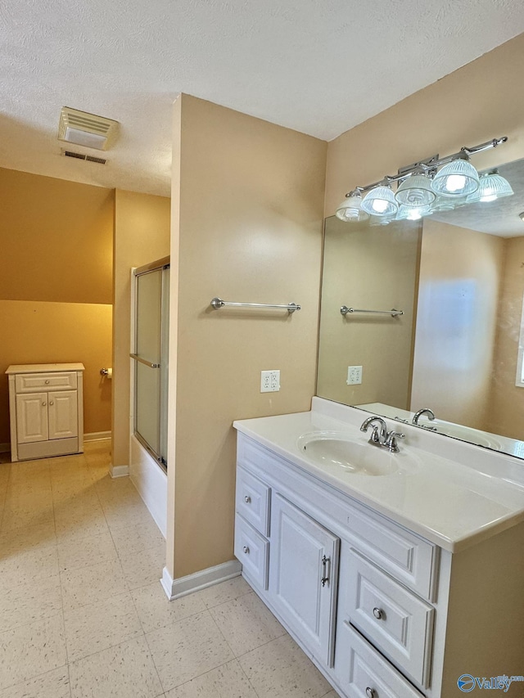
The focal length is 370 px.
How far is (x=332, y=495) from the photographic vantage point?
1.30 metres

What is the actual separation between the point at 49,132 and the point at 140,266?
44.6 inches

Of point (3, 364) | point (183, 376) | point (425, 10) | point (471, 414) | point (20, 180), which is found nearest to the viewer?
point (425, 10)

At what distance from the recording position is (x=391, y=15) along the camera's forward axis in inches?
47.4

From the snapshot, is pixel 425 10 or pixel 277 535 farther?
pixel 277 535

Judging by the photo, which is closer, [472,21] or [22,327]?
[472,21]

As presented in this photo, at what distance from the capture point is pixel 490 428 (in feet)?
4.54

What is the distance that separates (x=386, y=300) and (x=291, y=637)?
1615 mm

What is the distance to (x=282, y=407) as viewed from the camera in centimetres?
206

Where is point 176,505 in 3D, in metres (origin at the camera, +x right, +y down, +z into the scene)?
(-0.42, 0.76, 1.81)

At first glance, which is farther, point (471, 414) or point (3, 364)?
point (3, 364)

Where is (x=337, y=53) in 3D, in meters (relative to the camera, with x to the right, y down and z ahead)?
(0.28, -1.11, 1.39)

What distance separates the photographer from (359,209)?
182cm

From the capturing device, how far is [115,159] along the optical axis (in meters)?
2.35

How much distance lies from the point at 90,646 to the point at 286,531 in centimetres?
94

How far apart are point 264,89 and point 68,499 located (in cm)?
292

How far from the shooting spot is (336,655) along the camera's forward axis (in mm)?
1281

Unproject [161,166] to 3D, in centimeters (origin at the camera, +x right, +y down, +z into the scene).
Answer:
(-67, -122, 247)

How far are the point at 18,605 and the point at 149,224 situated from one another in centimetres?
262

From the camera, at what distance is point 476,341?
57.1 inches

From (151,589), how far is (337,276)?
1920 mm

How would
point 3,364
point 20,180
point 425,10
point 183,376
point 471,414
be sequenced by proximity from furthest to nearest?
point 3,364, point 20,180, point 183,376, point 471,414, point 425,10

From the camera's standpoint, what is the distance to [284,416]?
2.02 metres
